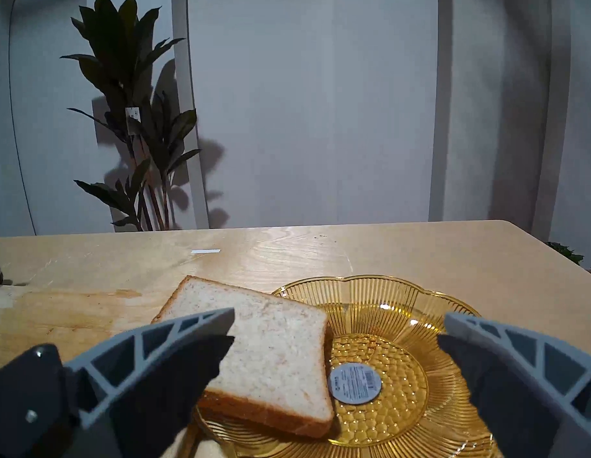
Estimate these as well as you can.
how far away is the point at (443, 130) from the camera in this shot
Use m. Tell me briefly. 1.70 meters from the camera.
how far away is the point at (392, 421) from the camera in this shot
Use m. Tell me briefly. 0.19 meters from the camera.
how far away is the point at (315, 141) from the camera in this shot
Use m. Tell me briefly. 1.77 meters from the camera.
how far away is the point at (243, 168) from the camera in this shot
Use m. Tell me briefly. 1.87 meters from the camera.
